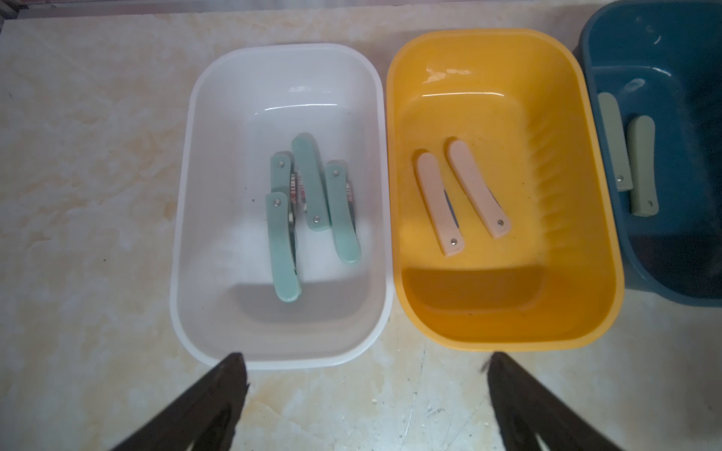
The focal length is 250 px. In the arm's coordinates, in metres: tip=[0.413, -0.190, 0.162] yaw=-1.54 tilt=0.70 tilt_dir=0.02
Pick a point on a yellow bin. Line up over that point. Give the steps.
Yellow bin: at (530, 290)
Where the gripper would land: (363, 326)
Gap right in the image ≈ 0.158 m
Gap up in the image ≈ 0.022 m
Image right, in the arm's axes = (cos(yaw), sin(yaw)) = (cos(-1.54), sin(-1.54)) = (0.031, -1.000)
Image up, in the arm's axes = (-sin(yaw), cos(yaw)) = (1.000, 0.031)
Move = gap right × image right + gap up × image up = 0.158 × (0.031, -1.000) + 0.022 × (1.000, 0.031) = (0.027, -0.157) m
New position = tip + move = (0.413, -0.190) + (0.027, -0.157) = (0.440, -0.347) m
Distance to move = √(0.027² + (-0.157)²) = 0.159 m
Lined up to begin with (within 0.02 m)? 0.159 ≥ 0.02, so no
